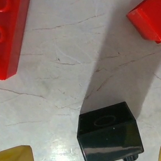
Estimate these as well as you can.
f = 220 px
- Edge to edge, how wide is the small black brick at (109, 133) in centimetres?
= 3
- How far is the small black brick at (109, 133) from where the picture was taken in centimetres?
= 11
